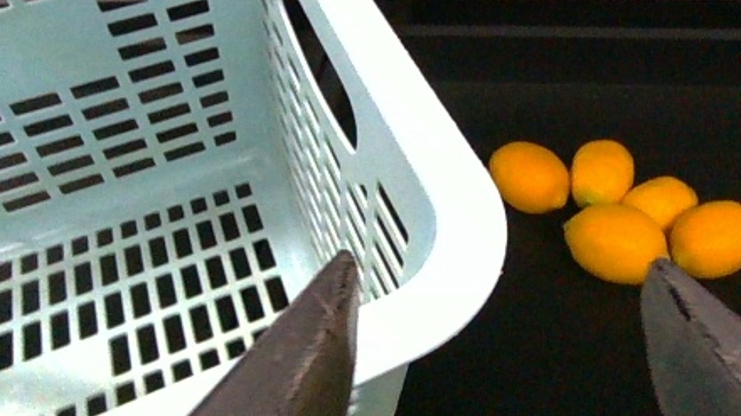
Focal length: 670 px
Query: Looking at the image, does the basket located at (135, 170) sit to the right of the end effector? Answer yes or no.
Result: no
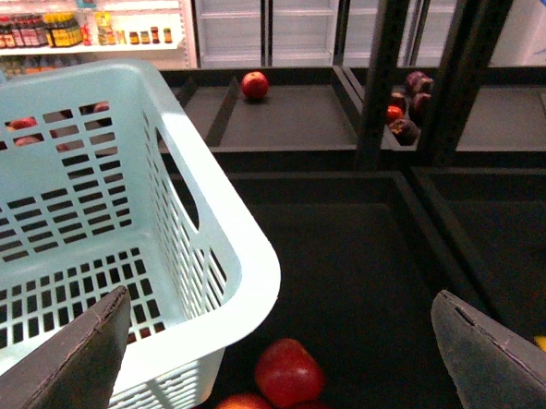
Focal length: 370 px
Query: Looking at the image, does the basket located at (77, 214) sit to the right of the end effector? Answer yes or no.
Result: no
